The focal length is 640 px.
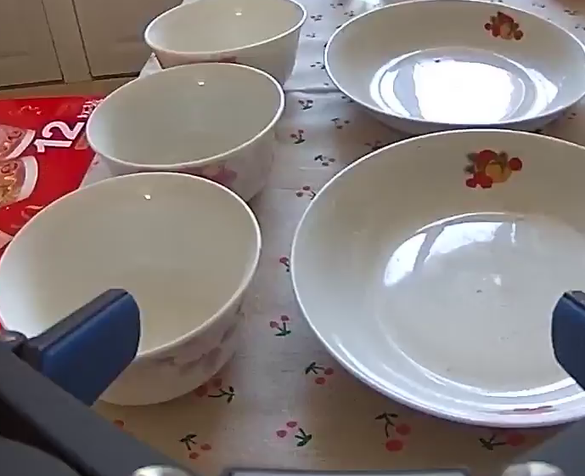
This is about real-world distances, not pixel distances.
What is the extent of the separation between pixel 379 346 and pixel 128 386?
0.333ft

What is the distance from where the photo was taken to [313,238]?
28.2cm

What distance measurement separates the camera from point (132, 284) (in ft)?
0.94

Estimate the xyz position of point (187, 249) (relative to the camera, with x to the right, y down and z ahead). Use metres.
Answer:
(-0.047, 0.006, 0.283)

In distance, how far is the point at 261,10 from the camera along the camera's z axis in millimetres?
444

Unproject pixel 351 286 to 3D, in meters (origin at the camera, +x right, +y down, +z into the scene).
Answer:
(0.026, 0.022, 0.279)

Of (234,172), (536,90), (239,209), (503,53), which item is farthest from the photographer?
(503,53)

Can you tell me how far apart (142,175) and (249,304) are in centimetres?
7.7

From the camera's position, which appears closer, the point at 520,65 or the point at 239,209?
the point at 239,209

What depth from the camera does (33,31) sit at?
4.605 feet

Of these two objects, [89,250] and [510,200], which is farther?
[510,200]

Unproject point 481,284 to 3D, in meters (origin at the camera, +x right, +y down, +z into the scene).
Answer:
(0.086, 0.022, 0.280)

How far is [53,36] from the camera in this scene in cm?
141.3

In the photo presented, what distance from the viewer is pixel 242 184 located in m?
0.32

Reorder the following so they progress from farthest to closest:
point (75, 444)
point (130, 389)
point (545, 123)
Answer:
1. point (545, 123)
2. point (130, 389)
3. point (75, 444)

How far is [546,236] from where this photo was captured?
299 mm

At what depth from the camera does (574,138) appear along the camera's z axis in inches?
14.38

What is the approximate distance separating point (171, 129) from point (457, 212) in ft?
0.56

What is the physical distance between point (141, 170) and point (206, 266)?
57mm

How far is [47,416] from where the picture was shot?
0.07 metres

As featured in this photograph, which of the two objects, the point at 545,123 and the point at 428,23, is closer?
the point at 545,123

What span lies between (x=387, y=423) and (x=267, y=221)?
13.7 cm

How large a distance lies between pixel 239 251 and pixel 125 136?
0.425 ft
